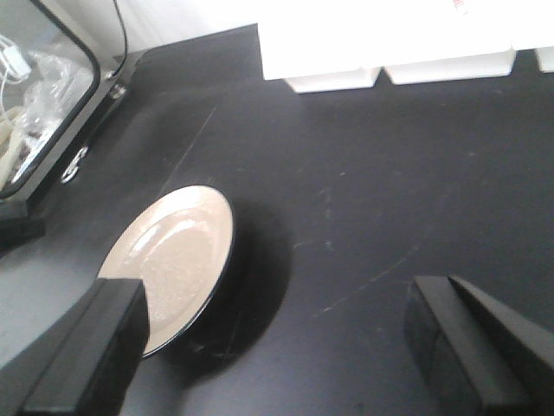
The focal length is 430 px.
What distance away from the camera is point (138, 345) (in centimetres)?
10.6

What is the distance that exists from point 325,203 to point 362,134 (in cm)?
10.0

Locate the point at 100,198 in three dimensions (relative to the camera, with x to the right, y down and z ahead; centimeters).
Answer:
(-32.6, 0.0, 78.0)

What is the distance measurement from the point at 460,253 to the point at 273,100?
392 millimetres

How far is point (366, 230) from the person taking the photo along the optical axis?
0.432 meters

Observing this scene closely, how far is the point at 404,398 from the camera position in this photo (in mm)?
328

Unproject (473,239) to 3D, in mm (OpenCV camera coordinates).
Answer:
(166, 35, 370)

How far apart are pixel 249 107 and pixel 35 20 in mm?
550

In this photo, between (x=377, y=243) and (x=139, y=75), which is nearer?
(x=377, y=243)

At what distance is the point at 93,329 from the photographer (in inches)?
3.61

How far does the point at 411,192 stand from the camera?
0.429 meters

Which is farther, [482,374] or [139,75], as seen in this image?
[139,75]

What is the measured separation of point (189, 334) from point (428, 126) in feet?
1.145

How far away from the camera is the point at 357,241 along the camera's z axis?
431 mm

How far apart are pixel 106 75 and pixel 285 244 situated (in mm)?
741

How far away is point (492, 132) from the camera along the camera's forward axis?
0.420 meters

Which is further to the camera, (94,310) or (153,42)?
(153,42)

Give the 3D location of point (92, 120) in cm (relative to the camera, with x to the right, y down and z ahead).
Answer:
(-43.3, -18.2, 99.0)

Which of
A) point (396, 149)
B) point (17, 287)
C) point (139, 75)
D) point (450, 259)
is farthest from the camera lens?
point (139, 75)

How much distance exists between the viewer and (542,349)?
80mm

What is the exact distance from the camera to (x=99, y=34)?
40.93 inches

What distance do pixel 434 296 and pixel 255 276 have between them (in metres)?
0.380

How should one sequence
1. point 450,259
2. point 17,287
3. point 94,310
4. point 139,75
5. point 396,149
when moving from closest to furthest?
point 94,310 → point 450,259 → point 396,149 → point 17,287 → point 139,75
